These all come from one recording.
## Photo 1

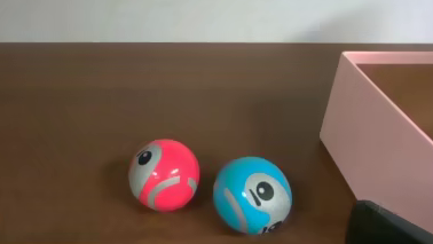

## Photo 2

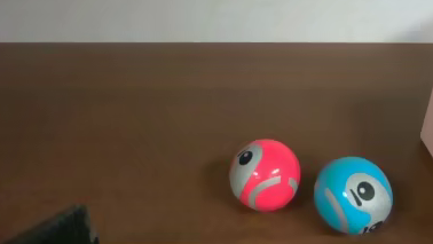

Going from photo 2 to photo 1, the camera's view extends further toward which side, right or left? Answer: right
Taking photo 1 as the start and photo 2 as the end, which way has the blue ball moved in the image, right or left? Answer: right
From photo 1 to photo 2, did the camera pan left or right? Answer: left
